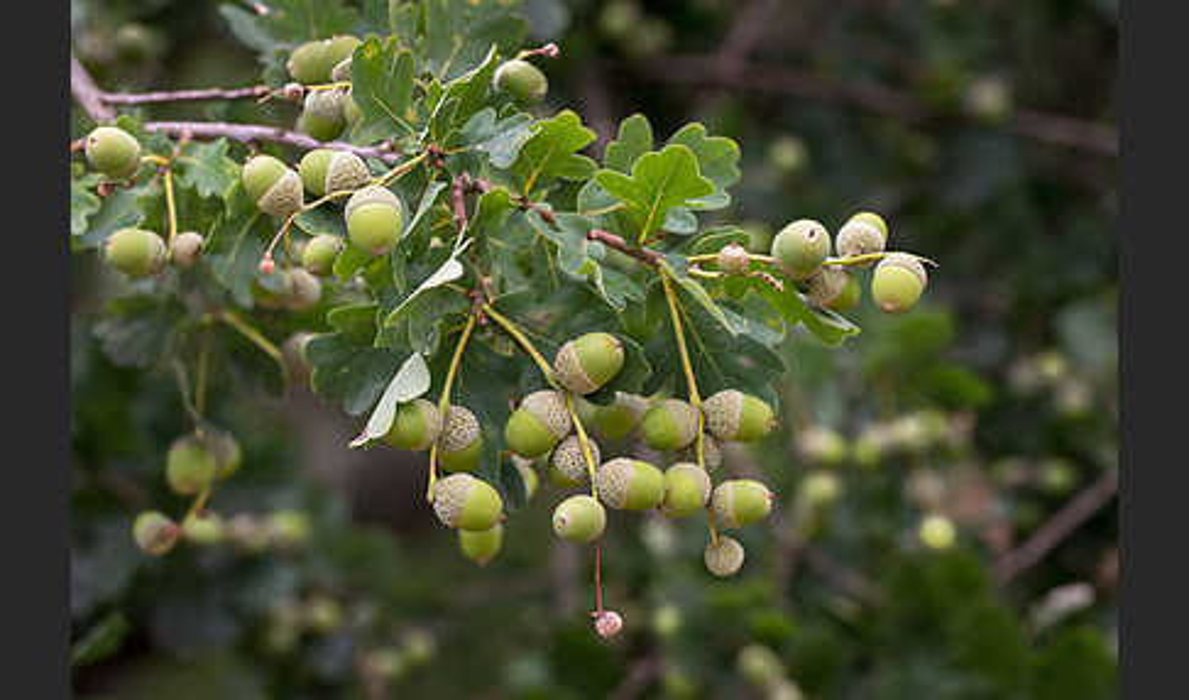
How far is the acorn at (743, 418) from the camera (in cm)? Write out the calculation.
Edge pixels: (703, 415), (775, 415)
Actual size ≈ 2.5 cm
Apparent size = 775 - 703 = 72 px
Focal length ≈ 4100 px
Distance from the camera = focal length · actual size / apparent size = 4100 · 2.5 / 72 = 142.4 cm
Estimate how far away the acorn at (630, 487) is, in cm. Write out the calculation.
Edge pixels: (595, 483), (664, 483)
Actual size ≈ 2.4 cm
Apparent size = 664 - 595 = 69 px
Distance from the camera = focal length · actual size / apparent size = 4100 · 2.4 / 69 = 142.6 cm
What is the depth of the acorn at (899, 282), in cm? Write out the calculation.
Edge pixels: (898, 251), (898, 312)
Actual size ≈ 2.1 cm
Apparent size = 312 - 251 = 61 px
Distance from the camera = focal length · actual size / apparent size = 4100 · 2.1 / 61 = 141.1 cm
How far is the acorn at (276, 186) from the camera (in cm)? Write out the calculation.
Edge pixels: (241, 185), (303, 185)
Actual size ≈ 2.2 cm
Apparent size = 303 - 241 = 62 px
Distance from the camera = focal length · actual size / apparent size = 4100 · 2.2 / 62 = 145.5 cm
